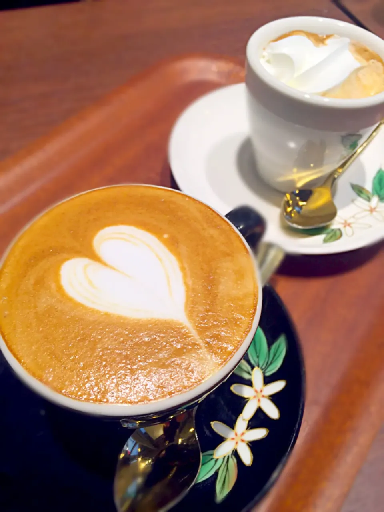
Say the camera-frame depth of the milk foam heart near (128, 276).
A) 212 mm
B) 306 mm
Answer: A
